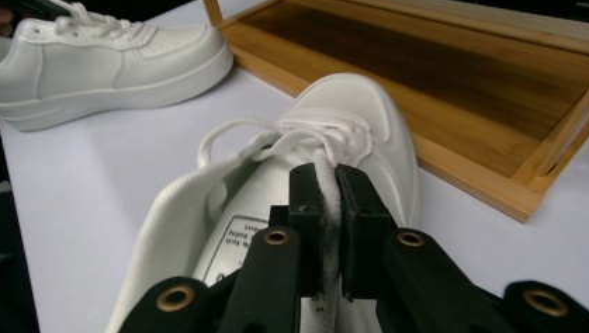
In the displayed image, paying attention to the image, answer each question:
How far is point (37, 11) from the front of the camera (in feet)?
1.052

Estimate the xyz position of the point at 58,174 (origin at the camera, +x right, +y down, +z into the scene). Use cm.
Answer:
(-23.0, 0.8, 29.6)

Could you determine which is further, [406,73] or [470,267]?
[406,73]

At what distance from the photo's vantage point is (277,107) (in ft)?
1.005

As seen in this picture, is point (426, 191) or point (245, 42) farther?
point (245, 42)

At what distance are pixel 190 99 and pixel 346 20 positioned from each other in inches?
8.89

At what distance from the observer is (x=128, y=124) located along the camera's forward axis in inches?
13.09

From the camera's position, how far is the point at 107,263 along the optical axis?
21.8cm

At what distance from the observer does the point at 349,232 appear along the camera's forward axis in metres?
0.079

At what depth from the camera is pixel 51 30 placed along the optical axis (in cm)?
29.1

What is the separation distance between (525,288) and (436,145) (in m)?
0.187

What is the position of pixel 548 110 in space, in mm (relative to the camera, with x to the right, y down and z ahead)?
(201, -44, 239)

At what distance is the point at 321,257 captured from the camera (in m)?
0.081

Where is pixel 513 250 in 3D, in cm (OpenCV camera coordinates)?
(12.9, 5.0, 17.9)

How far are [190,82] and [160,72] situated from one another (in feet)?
0.101

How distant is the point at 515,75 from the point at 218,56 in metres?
0.292

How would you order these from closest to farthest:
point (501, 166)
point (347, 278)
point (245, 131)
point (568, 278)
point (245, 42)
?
point (347, 278) < point (568, 278) < point (501, 166) < point (245, 131) < point (245, 42)

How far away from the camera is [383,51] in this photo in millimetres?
334

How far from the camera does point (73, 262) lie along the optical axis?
223mm

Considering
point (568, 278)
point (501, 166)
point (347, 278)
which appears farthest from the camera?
point (501, 166)

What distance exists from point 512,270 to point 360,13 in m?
0.358

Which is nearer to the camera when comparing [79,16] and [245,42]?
[79,16]

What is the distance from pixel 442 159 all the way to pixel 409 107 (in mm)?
68
